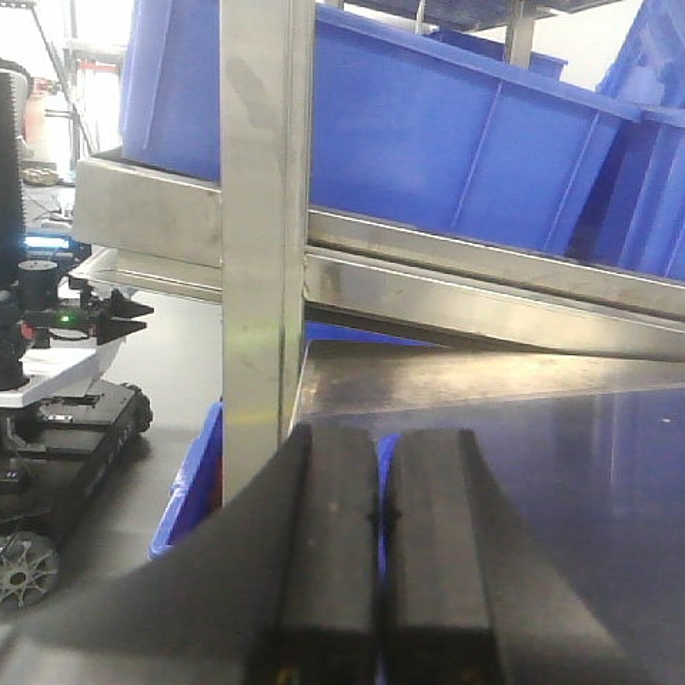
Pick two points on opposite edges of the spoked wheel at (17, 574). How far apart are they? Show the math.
Actual span ≈ 13.5 cm
Edge pixels: (7, 537), (25, 605)
Apparent span = √((25 - 7)² + (605 - 537)²) = 70 px
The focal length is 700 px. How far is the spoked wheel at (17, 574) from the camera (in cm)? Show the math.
Depth = focal length · actual span / apparent span = 700 · 13.5 / 70 = 135.0 cm
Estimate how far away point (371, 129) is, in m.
0.63
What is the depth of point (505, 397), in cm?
50.4
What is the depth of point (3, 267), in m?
1.44
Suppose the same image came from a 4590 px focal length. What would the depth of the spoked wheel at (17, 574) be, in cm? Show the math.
Depth = focal length · actual span / apparent span = 4590 · 13.5 / 70 = 885.2 cm
